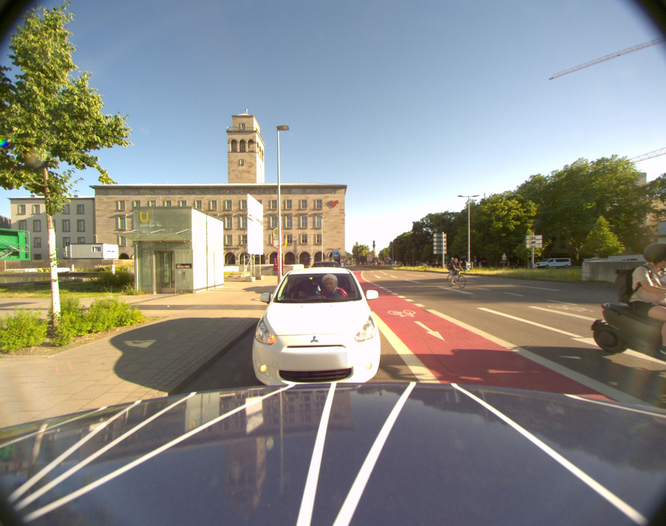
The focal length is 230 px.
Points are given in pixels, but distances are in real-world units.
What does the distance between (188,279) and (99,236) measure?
65547 mm

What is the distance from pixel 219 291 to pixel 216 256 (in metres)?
2.17

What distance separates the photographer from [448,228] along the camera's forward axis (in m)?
74.2

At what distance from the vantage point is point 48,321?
4924 mm

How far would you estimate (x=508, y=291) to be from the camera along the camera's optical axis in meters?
11.4

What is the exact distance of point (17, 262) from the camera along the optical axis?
42.2m

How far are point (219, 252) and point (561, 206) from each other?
250 ft

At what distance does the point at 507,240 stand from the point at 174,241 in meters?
60.0

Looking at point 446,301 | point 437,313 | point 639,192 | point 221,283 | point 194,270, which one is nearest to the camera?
point 437,313

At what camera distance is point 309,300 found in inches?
184

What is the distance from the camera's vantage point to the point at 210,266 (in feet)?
43.3

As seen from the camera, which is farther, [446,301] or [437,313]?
[446,301]

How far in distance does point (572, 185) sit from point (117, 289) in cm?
8170

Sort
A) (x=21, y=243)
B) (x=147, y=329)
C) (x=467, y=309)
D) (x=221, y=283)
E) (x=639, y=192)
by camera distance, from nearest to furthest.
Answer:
(x=147, y=329) < (x=467, y=309) < (x=221, y=283) < (x=21, y=243) < (x=639, y=192)

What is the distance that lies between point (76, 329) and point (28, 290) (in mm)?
13124

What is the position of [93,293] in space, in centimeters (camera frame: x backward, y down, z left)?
(-1208, 143, 1246)

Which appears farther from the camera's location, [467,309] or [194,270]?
[194,270]

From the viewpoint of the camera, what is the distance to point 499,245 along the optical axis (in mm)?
51658

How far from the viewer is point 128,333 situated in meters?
5.54

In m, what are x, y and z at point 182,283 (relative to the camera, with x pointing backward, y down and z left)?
(-11.36, 0.88, 7.37)

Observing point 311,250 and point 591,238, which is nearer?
point 591,238

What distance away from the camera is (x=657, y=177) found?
170 feet

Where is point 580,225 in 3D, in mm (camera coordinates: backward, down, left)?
(-50369, -8711, -52919)
